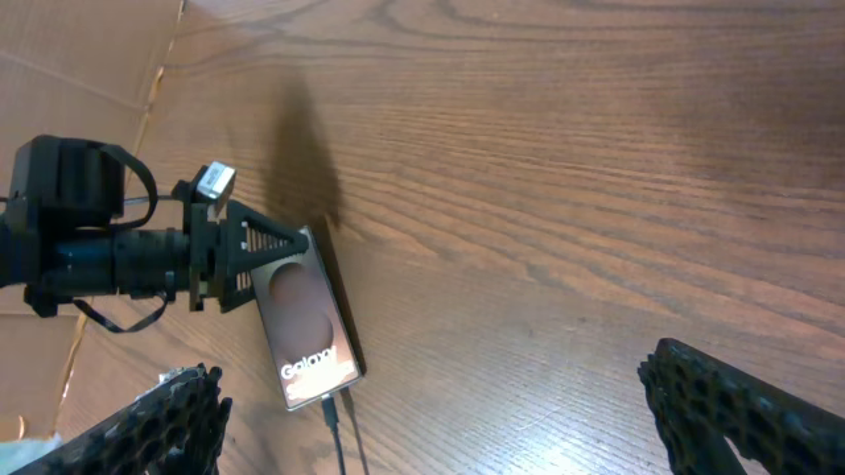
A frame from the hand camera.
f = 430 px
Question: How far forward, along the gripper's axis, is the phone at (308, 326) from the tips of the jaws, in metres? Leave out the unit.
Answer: 0.260

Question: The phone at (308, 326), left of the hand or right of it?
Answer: left

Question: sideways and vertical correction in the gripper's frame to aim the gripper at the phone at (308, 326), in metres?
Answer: left: 0.106; down: 0.175

